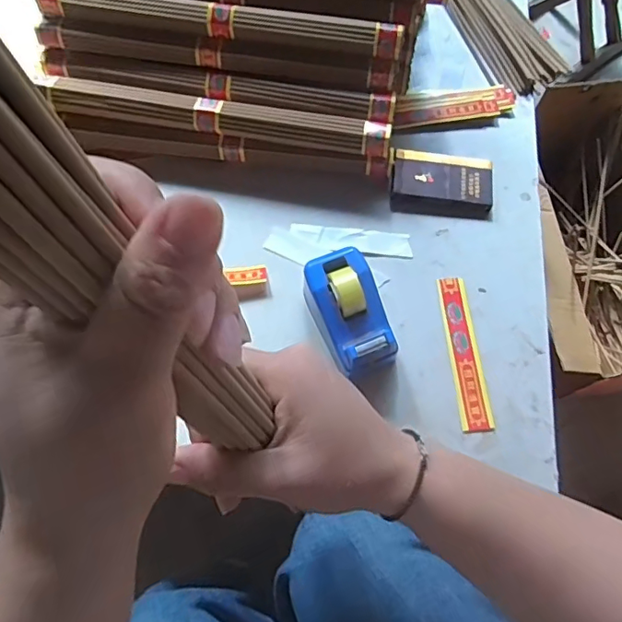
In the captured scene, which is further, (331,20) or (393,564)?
(331,20)

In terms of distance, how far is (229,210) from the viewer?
1.731 ft

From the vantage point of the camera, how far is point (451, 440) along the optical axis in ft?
1.41

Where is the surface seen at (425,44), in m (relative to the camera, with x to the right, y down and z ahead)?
(0.136, -0.317, 0.574)

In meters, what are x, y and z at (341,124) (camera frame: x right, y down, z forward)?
(0.029, -0.178, 0.475)

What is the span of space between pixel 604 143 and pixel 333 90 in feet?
1.67

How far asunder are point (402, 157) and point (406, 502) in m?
0.36

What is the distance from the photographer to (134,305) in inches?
5.03

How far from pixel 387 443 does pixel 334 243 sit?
0.26 metres

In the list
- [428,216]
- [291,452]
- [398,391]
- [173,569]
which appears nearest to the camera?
[291,452]

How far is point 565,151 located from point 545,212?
0.12 meters

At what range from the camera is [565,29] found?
43.59 inches

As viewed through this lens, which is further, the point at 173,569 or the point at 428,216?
the point at 173,569

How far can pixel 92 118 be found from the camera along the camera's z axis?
0.51 m

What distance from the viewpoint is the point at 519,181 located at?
0.51m

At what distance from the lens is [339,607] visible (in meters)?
0.37

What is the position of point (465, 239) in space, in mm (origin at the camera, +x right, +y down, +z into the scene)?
(152, -71, 493)

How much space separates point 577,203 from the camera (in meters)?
0.78

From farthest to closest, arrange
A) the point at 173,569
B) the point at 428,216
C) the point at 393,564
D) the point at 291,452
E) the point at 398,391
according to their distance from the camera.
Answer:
the point at 173,569
the point at 428,216
the point at 398,391
the point at 393,564
the point at 291,452

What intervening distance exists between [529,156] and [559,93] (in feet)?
0.98

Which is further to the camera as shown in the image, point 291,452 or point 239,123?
point 239,123

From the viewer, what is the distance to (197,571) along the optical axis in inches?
29.74

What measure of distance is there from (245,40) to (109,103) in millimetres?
145
